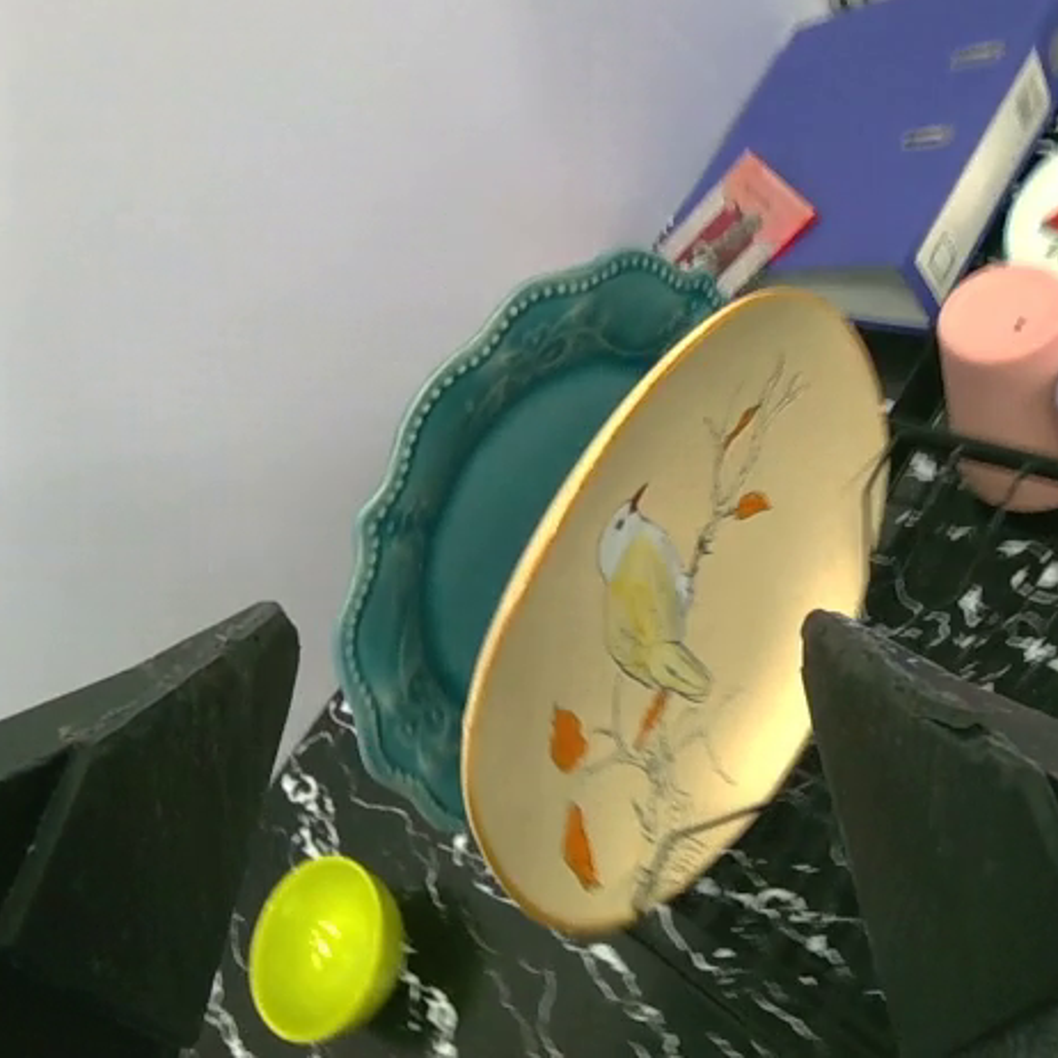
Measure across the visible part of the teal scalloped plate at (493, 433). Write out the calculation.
Actual size ≈ 16.7 cm
Edges: (364, 763), (617, 252)
Apparent size = √((617 - 364)² + (763 - 252)²) = 570 px
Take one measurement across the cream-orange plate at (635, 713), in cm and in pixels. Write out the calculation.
Actual size ≈ 19.3 cm
Edges: (542, 921), (819, 299)
Apparent size = √((819 - 542)² + (921 - 299)²) = 681 px
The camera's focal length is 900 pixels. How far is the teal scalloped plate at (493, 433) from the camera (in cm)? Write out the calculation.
Depth = focal length × actual size / apparent size = 900 × 16.7 / 570 = 26.4 cm
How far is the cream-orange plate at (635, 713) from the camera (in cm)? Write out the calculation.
Depth = focal length × actual size / apparent size = 900 × 19.3 / 681 = 25.5 cm
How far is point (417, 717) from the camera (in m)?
0.273
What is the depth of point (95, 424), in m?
0.560
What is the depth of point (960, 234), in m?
0.618
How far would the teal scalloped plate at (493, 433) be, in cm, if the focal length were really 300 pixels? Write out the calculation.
Depth = focal length × actual size / apparent size = 300 × 16.7 / 570 = 8.8 cm
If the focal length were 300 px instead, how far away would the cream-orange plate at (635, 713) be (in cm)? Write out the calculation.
Depth = focal length × actual size / apparent size = 300 × 19.3 / 681 = 8.5 cm
